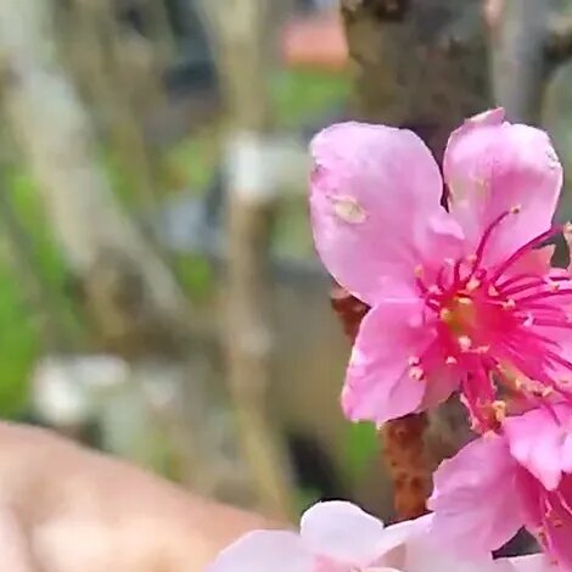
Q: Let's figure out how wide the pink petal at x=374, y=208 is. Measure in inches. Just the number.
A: 0.4
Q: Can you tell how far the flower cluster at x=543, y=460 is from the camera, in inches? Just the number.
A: 7.0
